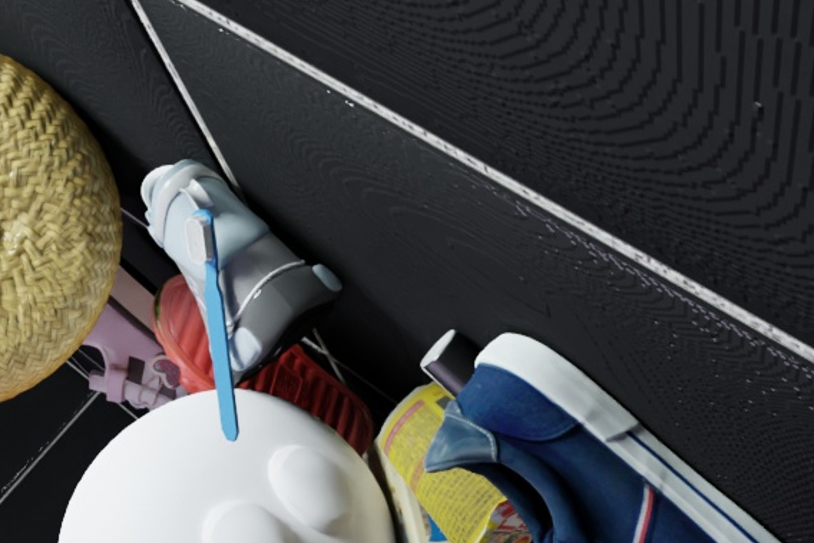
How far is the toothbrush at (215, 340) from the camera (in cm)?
87.4
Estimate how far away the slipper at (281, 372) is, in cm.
115.4
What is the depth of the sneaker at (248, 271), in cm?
98.4
